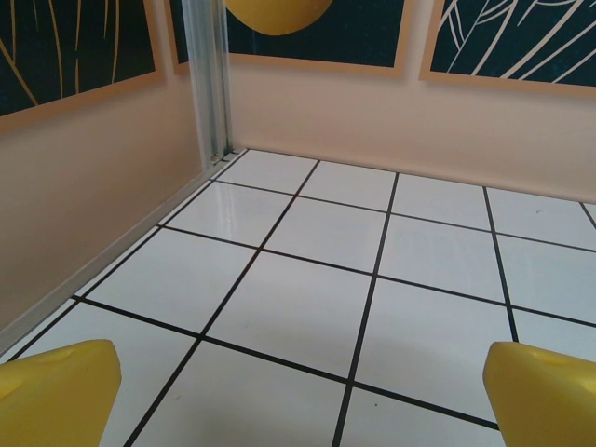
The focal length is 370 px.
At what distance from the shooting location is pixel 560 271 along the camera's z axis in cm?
30.7

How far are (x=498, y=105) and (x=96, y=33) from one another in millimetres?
429

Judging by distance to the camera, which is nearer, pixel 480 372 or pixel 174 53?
pixel 480 372

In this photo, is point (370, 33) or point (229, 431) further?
point (370, 33)

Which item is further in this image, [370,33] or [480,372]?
[370,33]

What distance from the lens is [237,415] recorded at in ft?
0.653

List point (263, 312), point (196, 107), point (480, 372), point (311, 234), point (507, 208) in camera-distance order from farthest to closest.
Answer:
point (196, 107), point (507, 208), point (311, 234), point (263, 312), point (480, 372)

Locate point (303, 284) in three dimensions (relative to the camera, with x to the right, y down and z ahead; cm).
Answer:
(0.5, 4.6, 28.6)

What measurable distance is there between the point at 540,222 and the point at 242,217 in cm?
30.0

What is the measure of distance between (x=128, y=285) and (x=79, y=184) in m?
0.125

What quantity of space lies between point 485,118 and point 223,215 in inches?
12.88

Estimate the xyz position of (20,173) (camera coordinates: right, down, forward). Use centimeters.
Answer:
(-21.7, -4.1, 28.6)

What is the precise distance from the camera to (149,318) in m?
0.255

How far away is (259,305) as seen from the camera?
26.7cm

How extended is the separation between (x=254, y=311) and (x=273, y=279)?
0.035 m

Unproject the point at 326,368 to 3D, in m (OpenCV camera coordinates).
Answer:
(0.018, 0.087, 0.225)

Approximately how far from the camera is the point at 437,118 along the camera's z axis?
453 mm

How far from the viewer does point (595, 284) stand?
0.293 metres

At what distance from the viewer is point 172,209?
37.7cm

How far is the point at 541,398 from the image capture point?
6.7 centimetres

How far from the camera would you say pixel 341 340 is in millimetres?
243

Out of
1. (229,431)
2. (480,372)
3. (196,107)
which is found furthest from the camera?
(196,107)

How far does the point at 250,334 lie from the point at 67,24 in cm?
29.8
